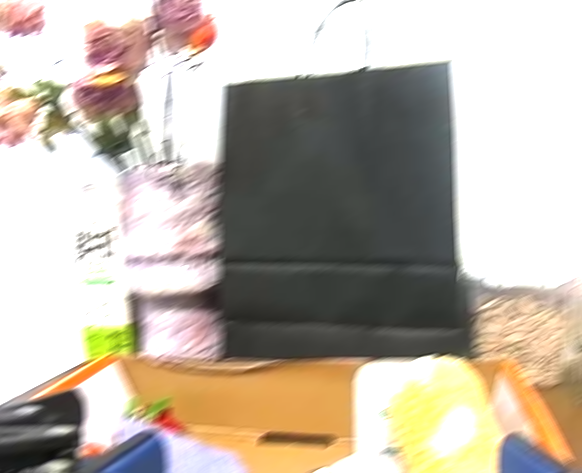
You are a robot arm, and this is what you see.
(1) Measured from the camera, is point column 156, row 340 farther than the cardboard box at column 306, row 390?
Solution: Yes
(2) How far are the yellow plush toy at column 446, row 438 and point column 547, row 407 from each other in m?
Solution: 0.255 metres
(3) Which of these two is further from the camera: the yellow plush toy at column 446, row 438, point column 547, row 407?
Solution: Point column 547, row 407
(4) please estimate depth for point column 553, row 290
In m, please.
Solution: 0.452 metres
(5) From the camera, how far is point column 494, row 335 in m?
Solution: 0.473 metres
